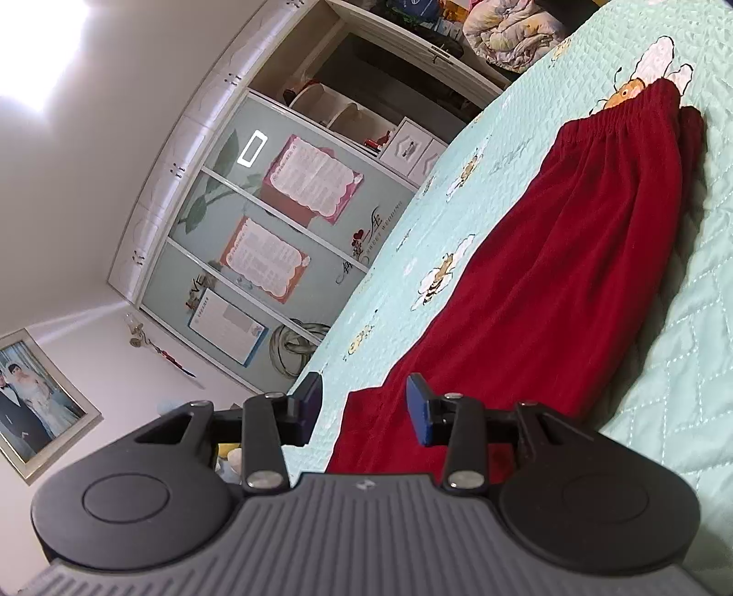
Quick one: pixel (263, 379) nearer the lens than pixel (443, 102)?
Yes.

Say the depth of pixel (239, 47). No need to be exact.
Roughly 2.1 m.

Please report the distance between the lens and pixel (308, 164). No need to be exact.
Roughly 2.4 m.

